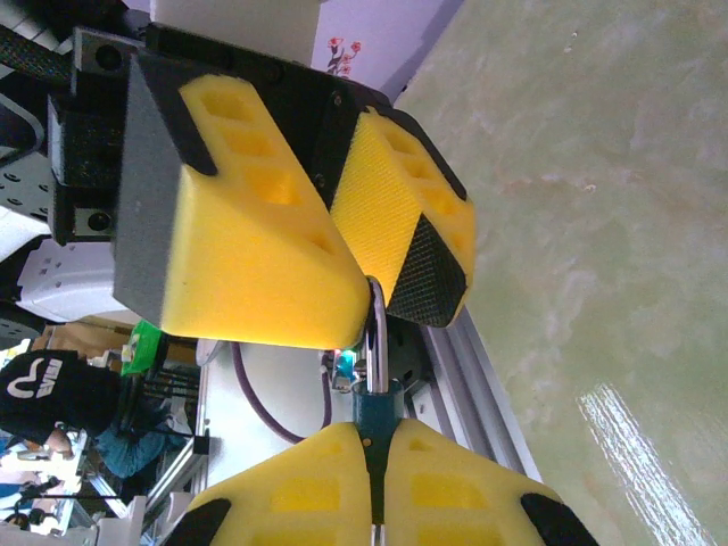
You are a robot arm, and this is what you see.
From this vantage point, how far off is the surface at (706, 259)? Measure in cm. Around 20.4cm.
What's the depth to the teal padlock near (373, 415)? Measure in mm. Around 85mm.
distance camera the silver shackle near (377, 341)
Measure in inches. Around 3.6in.
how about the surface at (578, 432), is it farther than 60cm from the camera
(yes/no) No.
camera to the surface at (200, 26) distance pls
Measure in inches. Around 4.9in.
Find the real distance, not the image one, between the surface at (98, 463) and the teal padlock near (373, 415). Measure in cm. Around 284.7cm.
